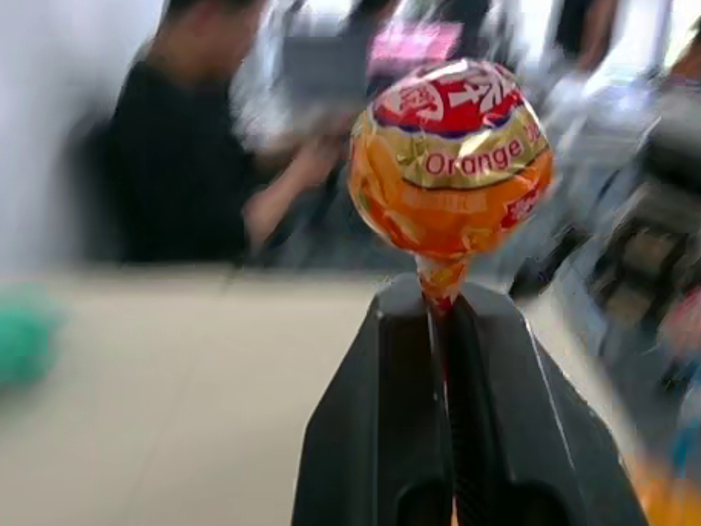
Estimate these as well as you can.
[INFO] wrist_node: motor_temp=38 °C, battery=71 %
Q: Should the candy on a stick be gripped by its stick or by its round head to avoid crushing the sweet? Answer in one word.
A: Stick
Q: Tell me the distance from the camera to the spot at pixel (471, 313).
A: approximately 3 inches
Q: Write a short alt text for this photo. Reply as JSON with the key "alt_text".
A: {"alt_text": "Close-up from a gripper camera, with a pale table and a seated person in black blurred in the background"}
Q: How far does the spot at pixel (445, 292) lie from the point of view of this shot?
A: approximately 3 inches
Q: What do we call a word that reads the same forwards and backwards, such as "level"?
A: A word that reads the same in both directions is called a palindrome.
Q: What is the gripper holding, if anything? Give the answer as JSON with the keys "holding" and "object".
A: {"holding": true, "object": "wrapped lollipop"}
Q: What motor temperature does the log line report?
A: 38 °C
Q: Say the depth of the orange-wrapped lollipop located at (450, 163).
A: approximately 3 inches
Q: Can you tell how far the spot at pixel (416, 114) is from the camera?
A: approximately 3 inches
